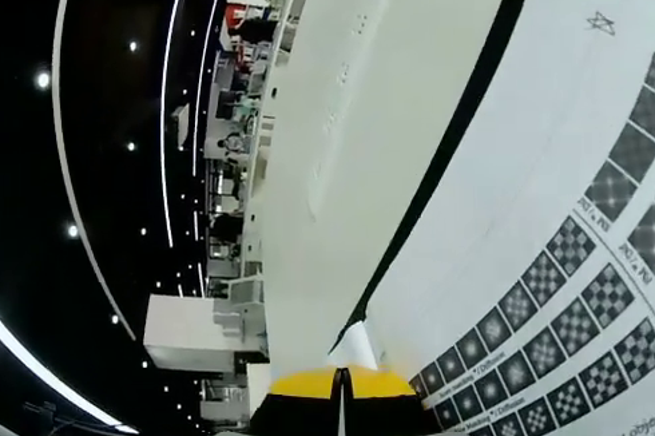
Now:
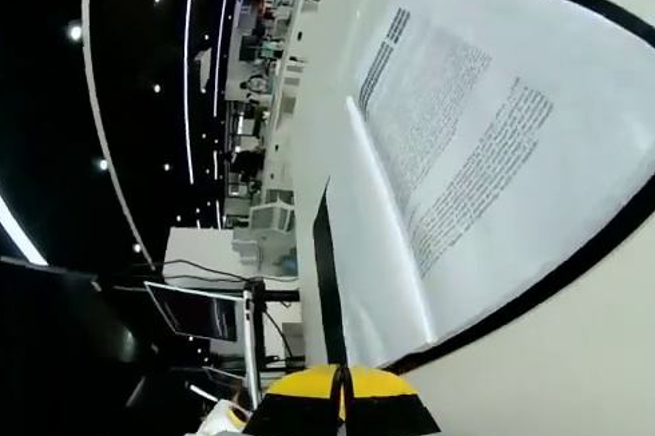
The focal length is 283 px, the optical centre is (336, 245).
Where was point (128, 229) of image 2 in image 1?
[105, 298]
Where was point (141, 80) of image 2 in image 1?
[114, 138]
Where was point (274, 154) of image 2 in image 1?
[251, 225]
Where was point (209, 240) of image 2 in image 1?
[190, 311]
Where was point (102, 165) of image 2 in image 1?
[72, 231]
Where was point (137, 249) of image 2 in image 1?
[115, 320]
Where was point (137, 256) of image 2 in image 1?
[116, 327]
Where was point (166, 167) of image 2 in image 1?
[143, 232]
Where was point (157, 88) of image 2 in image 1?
[131, 147]
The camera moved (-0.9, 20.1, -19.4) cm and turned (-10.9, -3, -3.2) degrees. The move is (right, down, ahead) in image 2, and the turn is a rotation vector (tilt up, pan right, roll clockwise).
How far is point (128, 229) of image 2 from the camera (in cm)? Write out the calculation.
In image 1: (105, 298)
Lens distortion: too large to triangulate
Depth by eye: about 319.6 cm
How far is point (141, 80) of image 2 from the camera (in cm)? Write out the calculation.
In image 1: (114, 138)
Lens distortion: too large to triangulate
Depth by eye: about 278.0 cm
